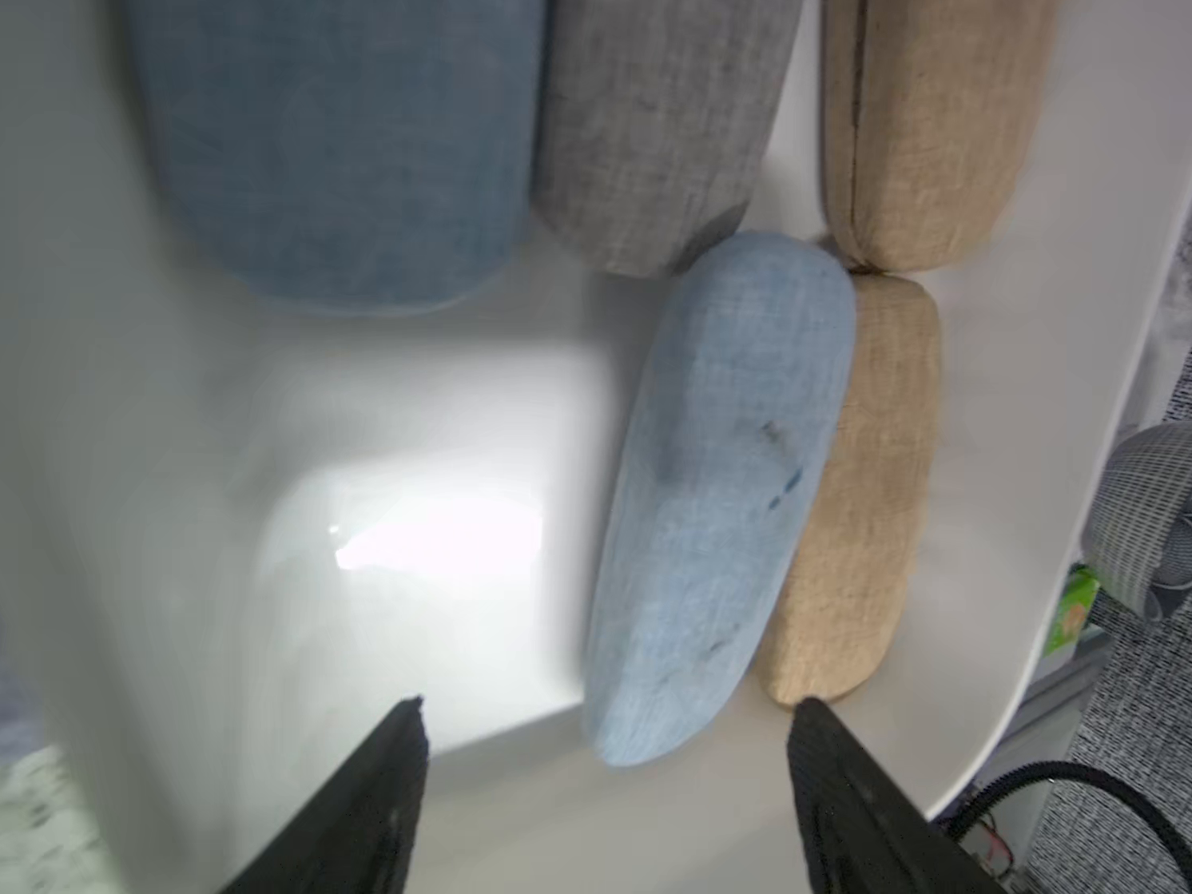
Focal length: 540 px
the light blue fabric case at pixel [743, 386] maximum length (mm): 139
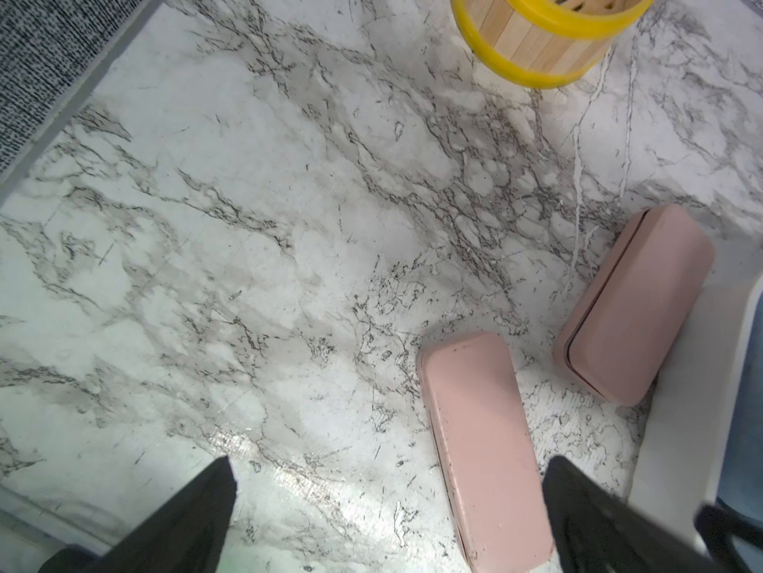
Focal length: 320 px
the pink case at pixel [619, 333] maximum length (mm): 165
